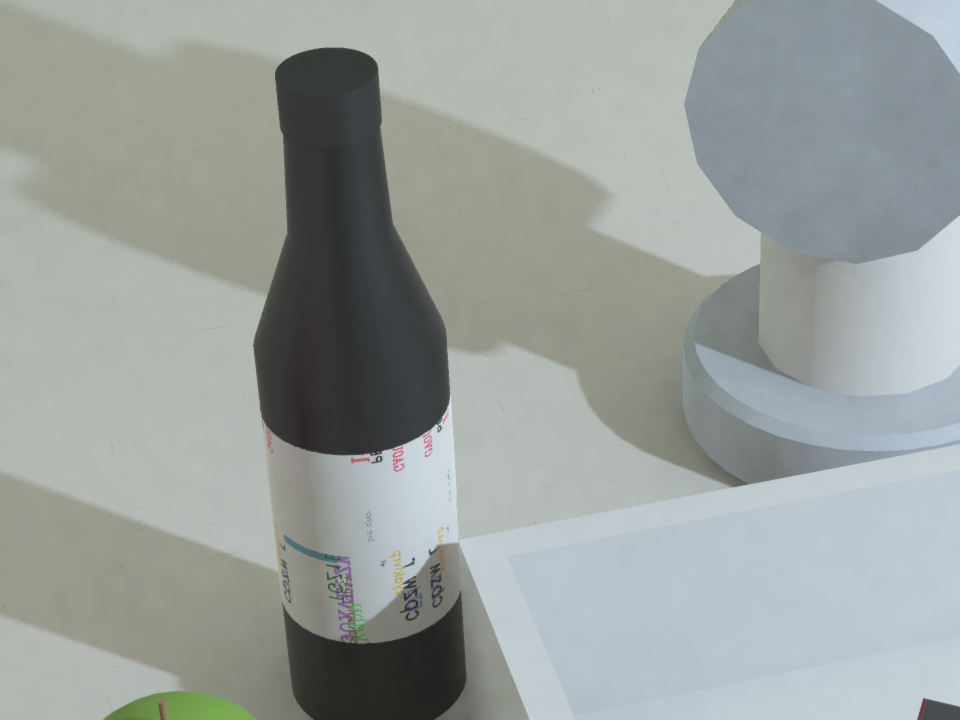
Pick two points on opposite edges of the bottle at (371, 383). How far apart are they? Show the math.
Real size ≈ 5.9 cm
Edges: (258, 391), (448, 378)
Size in the image = √((448 − 258)² + (391 − 378)²) = 190 px
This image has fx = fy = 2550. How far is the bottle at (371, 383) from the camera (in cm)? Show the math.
Distance from the camera = focal length × real size / size in the image = 2550 × 5.9 / 190 = 79.2 cm
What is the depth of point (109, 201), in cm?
114.2
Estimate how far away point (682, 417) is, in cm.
98.6
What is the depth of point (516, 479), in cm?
95.8
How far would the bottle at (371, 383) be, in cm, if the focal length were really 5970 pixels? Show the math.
Distance from the camera = focal length × real size / size in the image = 5970 × 5.9 / 190 = 185.4 cm
